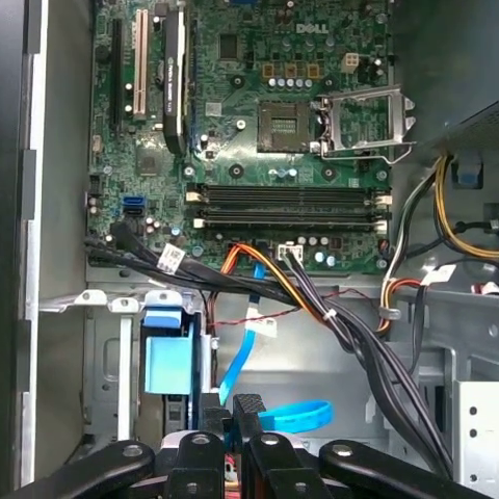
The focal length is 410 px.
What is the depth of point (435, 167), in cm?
32.4
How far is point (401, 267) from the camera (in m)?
0.34
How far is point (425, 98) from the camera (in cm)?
29.4
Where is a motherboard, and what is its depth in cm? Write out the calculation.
Location: (228, 139)
Endpoints: (91, 126), (390, 138)
Size in pixels = √((390 - 91)² + (138 - 126)²) = 299 px
True size ≈ 24.0 cm
Depth = focal length · true size / size in pixels = 410 · 24.0 / 299 = 32.9 cm
